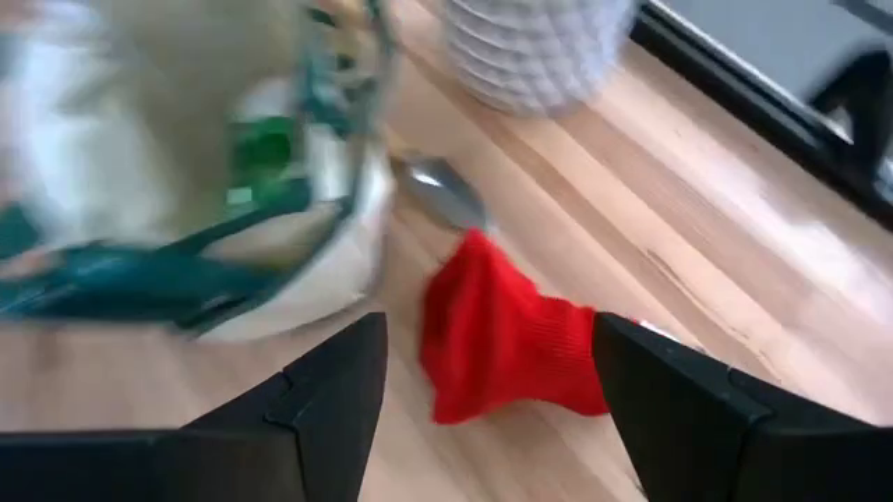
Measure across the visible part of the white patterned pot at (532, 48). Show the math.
Real size ≈ 11.3 cm
Edges: (451, 57), (617, 57)
Apparent size = 617 − 451 = 166 px
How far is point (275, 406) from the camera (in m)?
0.062
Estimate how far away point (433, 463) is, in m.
0.263
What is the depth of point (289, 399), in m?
0.064
